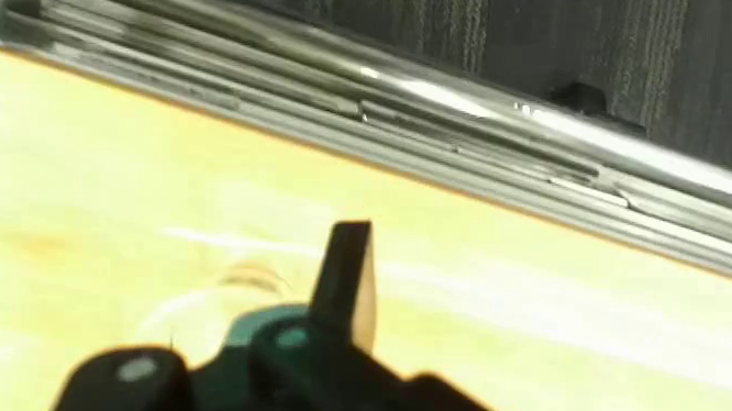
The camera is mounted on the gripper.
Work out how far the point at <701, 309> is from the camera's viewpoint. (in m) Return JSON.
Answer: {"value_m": 0.478}
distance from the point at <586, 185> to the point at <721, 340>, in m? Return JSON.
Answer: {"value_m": 0.131}
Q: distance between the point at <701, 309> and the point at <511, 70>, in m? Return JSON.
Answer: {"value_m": 0.915}
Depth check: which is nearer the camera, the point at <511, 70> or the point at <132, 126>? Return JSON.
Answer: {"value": "point at <132, 126>"}
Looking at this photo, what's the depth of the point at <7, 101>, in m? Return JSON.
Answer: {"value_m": 0.455}
